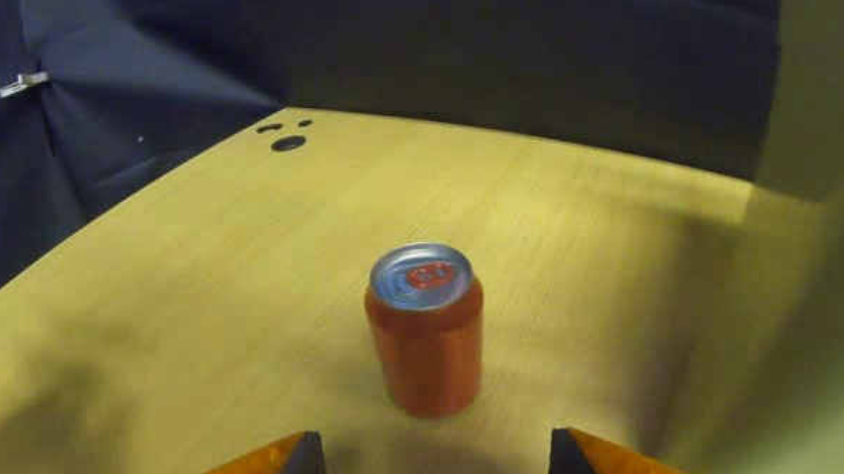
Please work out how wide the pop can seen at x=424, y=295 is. Somewhere near 5.5 centimetres.
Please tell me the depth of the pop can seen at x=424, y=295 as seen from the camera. Estimated at 22.0 centimetres.
